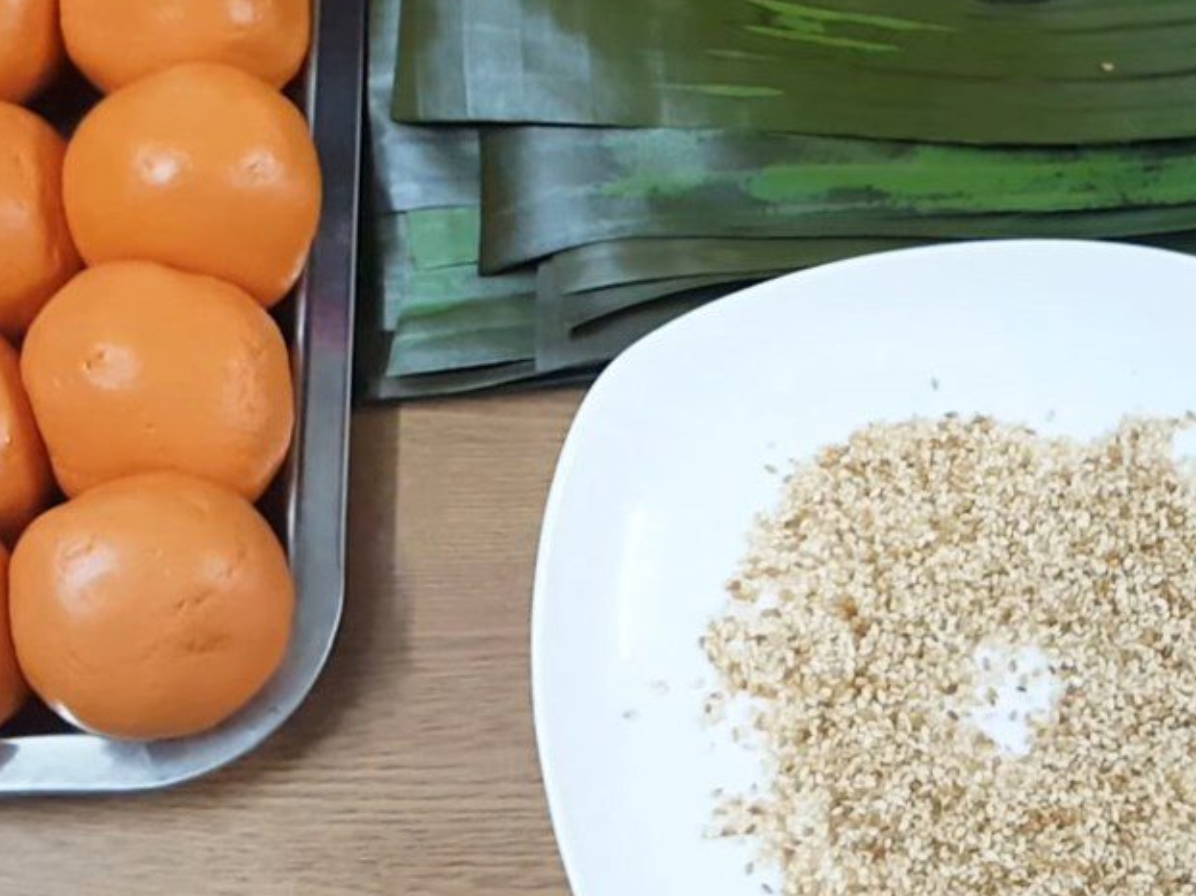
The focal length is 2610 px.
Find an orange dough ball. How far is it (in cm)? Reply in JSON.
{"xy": [150, 606], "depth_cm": 53.5}
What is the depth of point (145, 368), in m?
0.556
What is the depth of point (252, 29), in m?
0.601
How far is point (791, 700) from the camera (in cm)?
56.5
